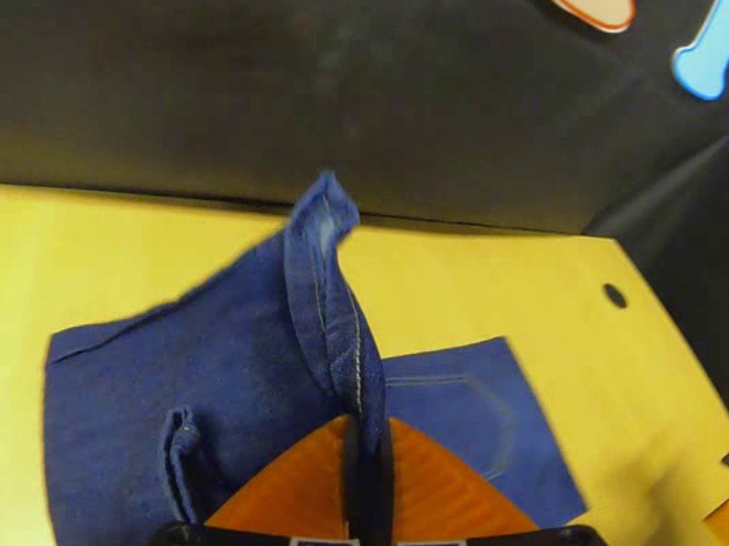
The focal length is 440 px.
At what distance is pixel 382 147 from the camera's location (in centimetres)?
38.3

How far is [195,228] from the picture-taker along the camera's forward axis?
1.334 ft

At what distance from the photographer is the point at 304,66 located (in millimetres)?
286

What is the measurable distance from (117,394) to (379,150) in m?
0.317

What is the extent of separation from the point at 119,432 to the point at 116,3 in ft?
1.042

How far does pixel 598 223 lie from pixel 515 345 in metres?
0.358

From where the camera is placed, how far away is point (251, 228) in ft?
1.411

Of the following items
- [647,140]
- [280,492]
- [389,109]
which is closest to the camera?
[280,492]

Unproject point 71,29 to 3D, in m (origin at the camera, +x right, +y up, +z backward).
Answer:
(-0.204, 0.182, -0.202)

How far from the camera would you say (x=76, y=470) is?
0.685ft

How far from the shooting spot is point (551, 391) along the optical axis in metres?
0.412

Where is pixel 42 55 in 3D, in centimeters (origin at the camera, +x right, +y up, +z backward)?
(-23.5, 17.0, -21.1)

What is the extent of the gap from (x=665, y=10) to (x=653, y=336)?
509 millimetres

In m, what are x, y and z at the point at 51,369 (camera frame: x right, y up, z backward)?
(-0.231, -0.086, -0.255)

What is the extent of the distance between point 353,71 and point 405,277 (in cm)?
24.5

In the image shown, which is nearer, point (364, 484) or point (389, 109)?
point (364, 484)

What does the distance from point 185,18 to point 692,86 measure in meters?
0.561

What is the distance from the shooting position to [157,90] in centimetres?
27.3

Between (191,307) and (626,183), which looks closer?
(191,307)

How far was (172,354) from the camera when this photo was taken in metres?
0.283

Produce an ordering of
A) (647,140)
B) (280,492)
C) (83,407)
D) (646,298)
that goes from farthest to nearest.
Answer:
(646,298)
(647,140)
(83,407)
(280,492)

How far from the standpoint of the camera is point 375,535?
0.080 m
